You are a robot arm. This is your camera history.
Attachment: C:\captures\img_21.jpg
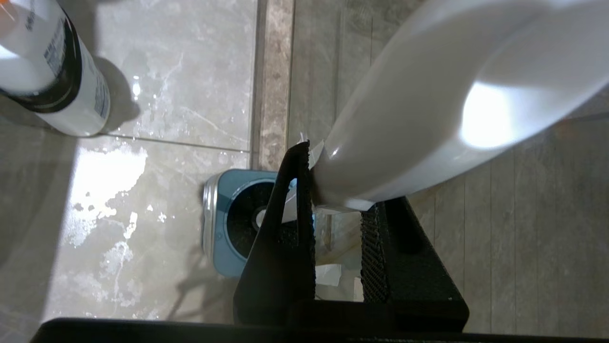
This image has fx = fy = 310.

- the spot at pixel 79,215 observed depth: 375 millimetres
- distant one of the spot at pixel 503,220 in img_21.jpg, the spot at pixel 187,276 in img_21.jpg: the spot at pixel 503,220 in img_21.jpg
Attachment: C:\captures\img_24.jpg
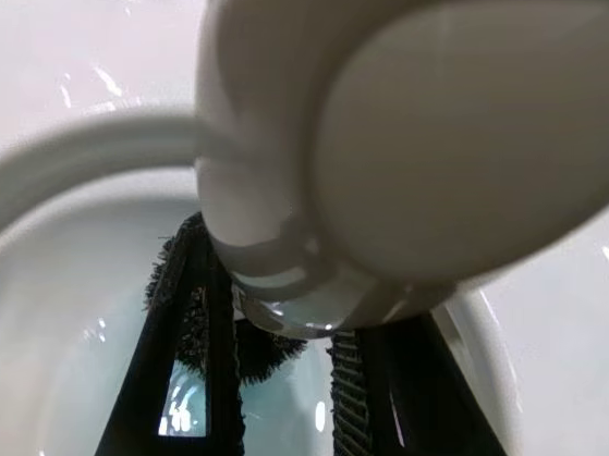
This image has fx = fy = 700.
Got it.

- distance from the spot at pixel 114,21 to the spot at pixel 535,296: 210 millimetres
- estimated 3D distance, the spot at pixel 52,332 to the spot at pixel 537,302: 252 millimetres
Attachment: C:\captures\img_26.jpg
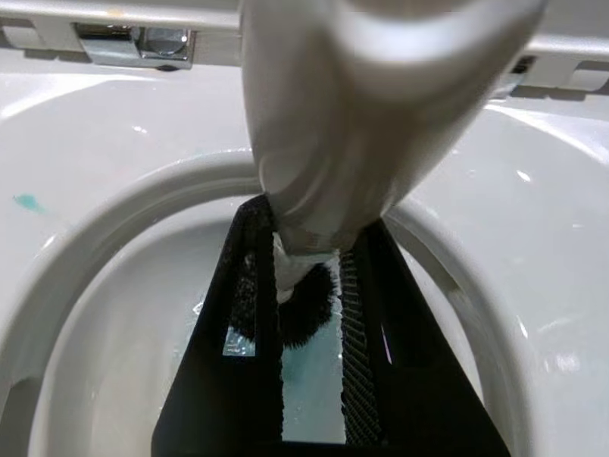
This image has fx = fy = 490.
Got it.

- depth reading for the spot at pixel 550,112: 270 millimetres
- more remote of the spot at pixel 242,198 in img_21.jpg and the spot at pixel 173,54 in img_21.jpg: the spot at pixel 173,54 in img_21.jpg
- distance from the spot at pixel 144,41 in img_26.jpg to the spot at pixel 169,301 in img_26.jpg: 189 millimetres
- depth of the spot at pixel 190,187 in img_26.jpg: 280 millimetres
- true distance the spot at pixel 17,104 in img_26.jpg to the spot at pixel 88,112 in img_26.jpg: 41 millimetres
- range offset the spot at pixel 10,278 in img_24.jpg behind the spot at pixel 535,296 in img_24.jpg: 52 millimetres
